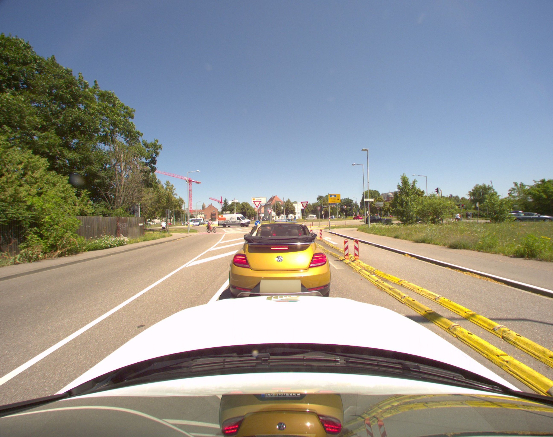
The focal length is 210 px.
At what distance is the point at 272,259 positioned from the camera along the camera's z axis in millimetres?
3384

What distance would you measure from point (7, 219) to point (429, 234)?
61.1 ft

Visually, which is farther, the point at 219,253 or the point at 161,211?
the point at 161,211

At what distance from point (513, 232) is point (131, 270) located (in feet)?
61.5

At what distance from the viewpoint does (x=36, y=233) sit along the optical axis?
9720 millimetres

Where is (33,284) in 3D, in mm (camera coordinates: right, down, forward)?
(-6737, 1807, 5646)

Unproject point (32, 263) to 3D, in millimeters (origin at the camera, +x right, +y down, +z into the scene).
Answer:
(-10171, 1871, 8475)

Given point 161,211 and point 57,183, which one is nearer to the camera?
point 57,183

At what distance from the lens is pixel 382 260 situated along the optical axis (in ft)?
24.2

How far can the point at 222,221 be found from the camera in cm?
4258

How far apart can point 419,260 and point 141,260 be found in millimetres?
10758

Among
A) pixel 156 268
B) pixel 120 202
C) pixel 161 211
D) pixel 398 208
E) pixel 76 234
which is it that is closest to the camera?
pixel 156 268

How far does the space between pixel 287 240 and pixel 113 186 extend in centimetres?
1855

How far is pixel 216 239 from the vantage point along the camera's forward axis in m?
17.2

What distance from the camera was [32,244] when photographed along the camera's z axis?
30.4ft

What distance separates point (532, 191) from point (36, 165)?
234ft

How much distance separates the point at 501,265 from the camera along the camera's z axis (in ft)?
18.4

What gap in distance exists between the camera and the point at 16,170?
989 cm

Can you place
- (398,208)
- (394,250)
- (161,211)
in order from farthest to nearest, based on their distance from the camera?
(161,211)
(398,208)
(394,250)

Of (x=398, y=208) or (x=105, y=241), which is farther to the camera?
(x=398, y=208)

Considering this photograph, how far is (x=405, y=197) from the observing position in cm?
2270

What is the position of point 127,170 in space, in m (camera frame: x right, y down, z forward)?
(-12.55, -3.77, 16.99)

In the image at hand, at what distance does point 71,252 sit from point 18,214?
285cm
